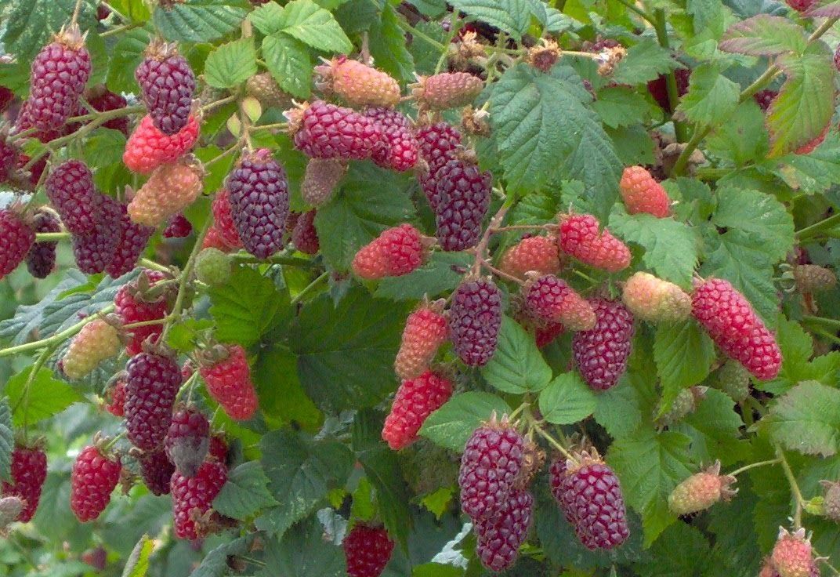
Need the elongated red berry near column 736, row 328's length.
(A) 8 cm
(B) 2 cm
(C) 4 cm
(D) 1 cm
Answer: (C) 4 cm
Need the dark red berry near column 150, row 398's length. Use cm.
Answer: 4 cm.
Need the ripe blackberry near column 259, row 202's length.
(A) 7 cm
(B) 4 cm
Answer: (B) 4 cm
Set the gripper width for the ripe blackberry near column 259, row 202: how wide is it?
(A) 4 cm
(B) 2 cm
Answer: (B) 2 cm
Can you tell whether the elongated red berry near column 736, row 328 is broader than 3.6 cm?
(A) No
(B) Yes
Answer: (A) No
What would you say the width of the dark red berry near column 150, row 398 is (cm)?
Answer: 2 cm.
